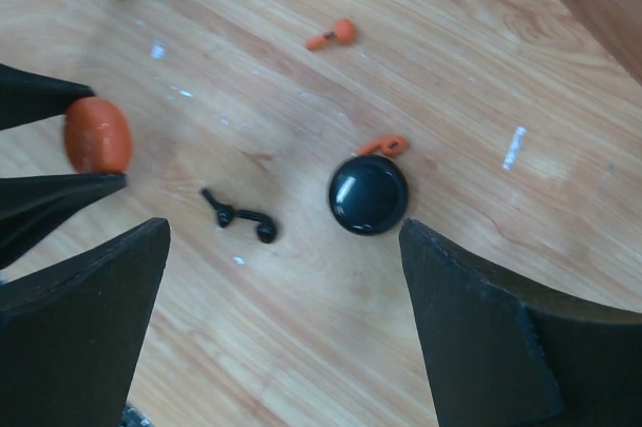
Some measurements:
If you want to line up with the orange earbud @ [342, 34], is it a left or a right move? Right, no doubt.
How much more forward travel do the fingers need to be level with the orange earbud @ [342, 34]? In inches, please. 6.1 in forward.
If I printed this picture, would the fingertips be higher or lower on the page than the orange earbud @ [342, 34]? The fingertips are lower in the picture.
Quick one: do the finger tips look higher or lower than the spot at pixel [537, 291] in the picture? In the picture, the finger tips appear higher than the spot at pixel [537, 291].
